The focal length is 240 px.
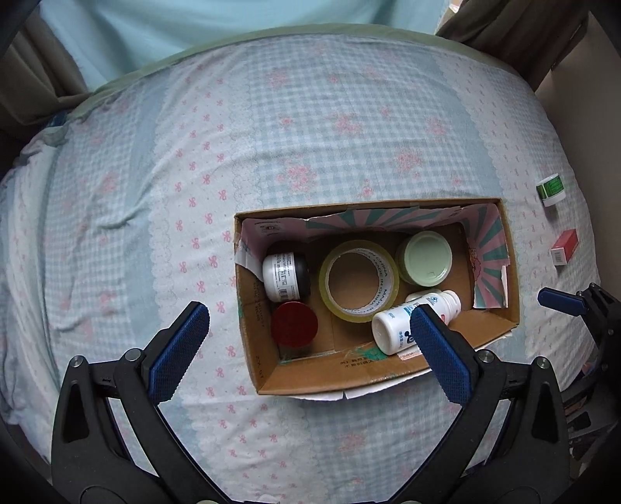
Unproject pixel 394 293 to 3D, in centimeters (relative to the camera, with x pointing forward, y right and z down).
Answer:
(25.6, 9.7, 6.3)

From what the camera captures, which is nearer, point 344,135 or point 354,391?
point 354,391

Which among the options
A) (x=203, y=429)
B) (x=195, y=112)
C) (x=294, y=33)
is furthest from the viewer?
(x=294, y=33)

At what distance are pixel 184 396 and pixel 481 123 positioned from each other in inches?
28.05

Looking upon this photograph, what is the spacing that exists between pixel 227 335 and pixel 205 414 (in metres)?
0.14

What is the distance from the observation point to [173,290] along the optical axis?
0.28m

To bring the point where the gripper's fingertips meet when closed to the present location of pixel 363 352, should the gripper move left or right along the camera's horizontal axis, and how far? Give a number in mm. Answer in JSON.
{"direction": "right", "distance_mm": 60}

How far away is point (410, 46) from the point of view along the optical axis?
0.38m

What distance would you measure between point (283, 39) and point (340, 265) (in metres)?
0.47

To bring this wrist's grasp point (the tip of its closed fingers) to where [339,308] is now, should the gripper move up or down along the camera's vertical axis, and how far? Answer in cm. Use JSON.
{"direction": "down", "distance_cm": 4.1}

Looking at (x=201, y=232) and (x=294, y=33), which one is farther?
(x=294, y=33)

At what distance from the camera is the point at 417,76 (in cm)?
36.7

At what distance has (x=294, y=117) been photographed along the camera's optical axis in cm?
33.7

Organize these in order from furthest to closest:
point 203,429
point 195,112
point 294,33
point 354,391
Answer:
point 294,33, point 195,112, point 203,429, point 354,391

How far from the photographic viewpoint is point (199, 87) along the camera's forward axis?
346 mm

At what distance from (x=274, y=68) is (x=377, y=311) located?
0.43 meters

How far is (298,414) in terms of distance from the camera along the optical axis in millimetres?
256

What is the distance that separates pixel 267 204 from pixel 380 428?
35.9cm

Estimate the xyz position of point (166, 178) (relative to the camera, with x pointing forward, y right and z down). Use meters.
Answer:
(0.312, -0.221, -0.091)

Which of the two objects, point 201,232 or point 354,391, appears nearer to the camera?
point 354,391

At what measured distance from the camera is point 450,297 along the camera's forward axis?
0.24m

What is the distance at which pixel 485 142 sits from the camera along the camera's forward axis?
13.60 inches

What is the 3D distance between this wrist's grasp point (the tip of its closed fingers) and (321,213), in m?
0.11

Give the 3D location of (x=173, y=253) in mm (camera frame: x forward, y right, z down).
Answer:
(292, -189, 21)

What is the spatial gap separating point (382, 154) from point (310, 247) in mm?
176

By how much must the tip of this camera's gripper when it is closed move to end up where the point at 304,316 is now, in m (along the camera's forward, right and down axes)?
(0.114, -0.005, 0.048)

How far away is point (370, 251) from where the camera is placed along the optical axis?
0.880 feet
